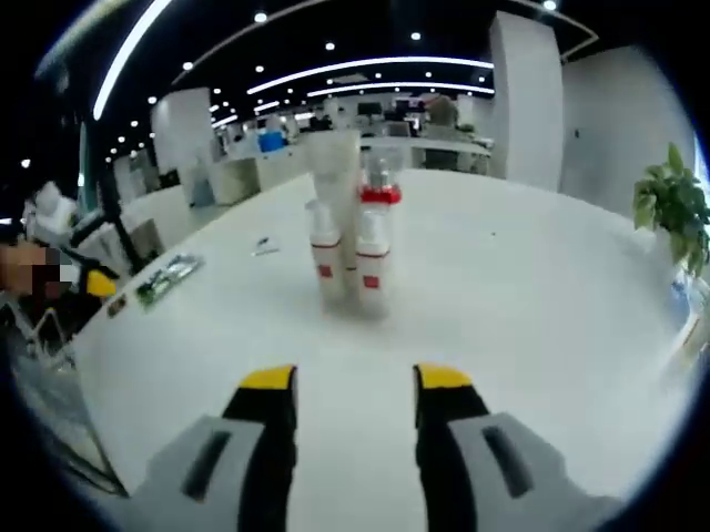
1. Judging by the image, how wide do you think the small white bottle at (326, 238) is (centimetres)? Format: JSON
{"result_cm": 3.1}
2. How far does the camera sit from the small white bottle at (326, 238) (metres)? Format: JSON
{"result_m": 0.218}
